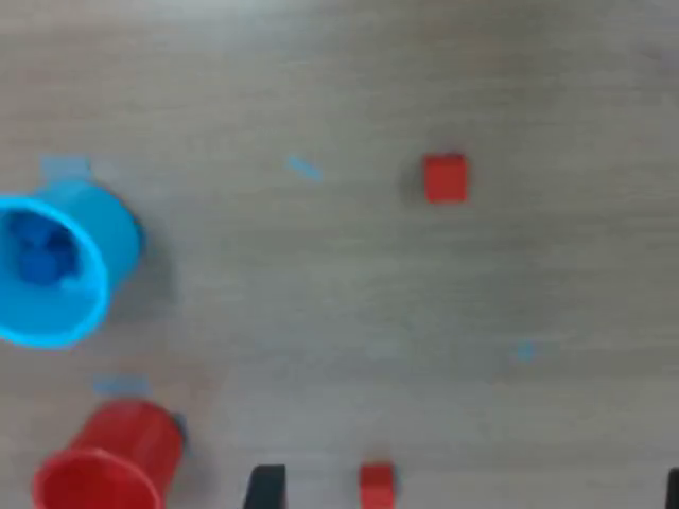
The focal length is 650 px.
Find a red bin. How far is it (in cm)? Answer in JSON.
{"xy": [125, 461], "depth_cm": 44.1}
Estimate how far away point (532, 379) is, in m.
0.475
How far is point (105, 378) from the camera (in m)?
0.502
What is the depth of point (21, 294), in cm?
43.7
